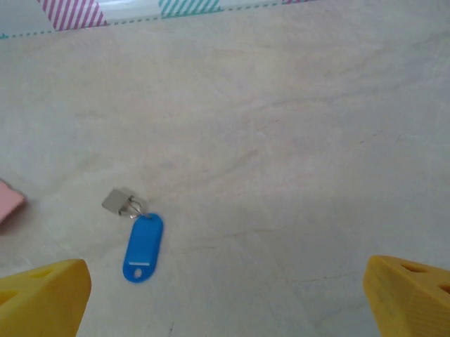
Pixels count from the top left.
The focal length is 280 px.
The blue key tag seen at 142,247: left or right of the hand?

Left.

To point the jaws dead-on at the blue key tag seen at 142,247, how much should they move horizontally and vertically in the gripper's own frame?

Left 2.2 inches, down 2.3 inches.

